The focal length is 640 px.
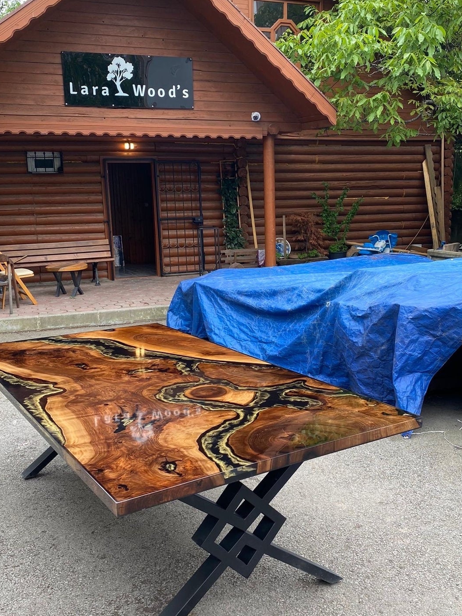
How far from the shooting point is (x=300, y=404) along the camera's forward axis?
2653 millimetres

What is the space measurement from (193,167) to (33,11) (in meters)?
4.84

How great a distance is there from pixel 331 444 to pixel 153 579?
3.92 ft

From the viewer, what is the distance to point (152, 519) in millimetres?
3401

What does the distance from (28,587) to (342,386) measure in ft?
10.5

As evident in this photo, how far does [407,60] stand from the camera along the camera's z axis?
31.8 feet

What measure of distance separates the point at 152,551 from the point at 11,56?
7.99 metres

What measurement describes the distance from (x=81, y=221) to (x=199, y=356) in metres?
9.03

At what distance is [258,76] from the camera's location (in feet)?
34.5

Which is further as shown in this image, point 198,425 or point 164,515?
point 164,515

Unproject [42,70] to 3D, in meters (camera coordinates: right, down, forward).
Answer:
(-2.68, -3.38, 9.22)

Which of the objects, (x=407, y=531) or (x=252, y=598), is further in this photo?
(x=407, y=531)

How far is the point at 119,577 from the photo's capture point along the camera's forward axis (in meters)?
2.86

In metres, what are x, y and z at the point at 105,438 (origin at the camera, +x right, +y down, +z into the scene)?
(-0.46, 0.48, 2.34)

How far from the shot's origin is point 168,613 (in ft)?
7.74

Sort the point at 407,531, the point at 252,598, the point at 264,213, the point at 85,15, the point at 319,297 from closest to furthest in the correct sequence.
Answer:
1. the point at 252,598
2. the point at 407,531
3. the point at 319,297
4. the point at 85,15
5. the point at 264,213

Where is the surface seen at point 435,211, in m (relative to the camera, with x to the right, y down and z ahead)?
(4.68, -2.21, 14.66)

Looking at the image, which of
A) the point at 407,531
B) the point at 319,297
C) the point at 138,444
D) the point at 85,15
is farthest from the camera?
the point at 85,15

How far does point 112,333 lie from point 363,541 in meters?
2.15

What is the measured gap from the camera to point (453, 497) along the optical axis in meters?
3.56

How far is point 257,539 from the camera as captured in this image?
252 cm

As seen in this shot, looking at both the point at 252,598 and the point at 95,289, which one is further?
the point at 95,289

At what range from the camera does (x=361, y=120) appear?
12.7m
